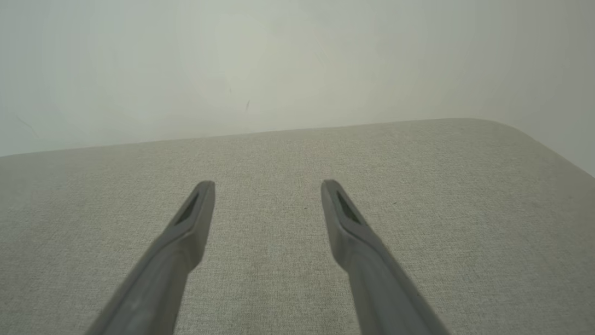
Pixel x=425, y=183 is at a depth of twelve inches.
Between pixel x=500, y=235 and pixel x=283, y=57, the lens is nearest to pixel x=500, y=235.
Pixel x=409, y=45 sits twenty-one inches from the camera.
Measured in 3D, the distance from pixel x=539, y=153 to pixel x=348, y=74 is thirteen inches.
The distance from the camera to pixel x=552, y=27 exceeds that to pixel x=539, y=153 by six inches.
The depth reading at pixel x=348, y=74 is twenty-two inches.
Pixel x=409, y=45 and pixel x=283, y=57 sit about ten inches from each other.
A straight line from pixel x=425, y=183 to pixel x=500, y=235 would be three inches long.
